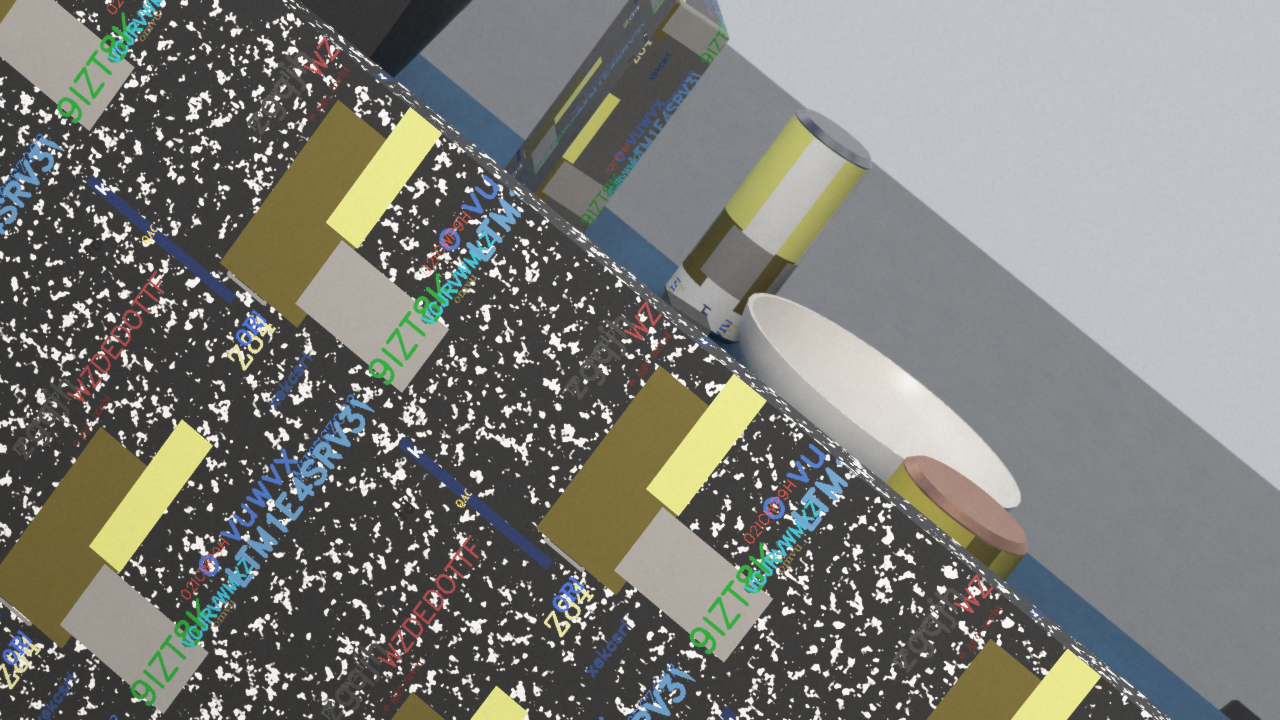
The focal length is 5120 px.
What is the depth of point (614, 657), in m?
1.969
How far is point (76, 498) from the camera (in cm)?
202.8
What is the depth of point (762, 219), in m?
2.870
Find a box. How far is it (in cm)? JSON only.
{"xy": [618, 104], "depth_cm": 268.5}
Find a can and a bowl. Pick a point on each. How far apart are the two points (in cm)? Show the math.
Can: pixel (771, 221), depth ≈ 286.9 cm
Bowl: pixel (862, 395), depth ≈ 290.1 cm
Difference in the image plane ≈ 11.1 cm
Depth difference = 290.1 - 286.9 = 3.2 cm
Straight-line distance = √(difference in the image plane² + depth difference²) = √(11.1² + 3.2²) = 11.6 cm
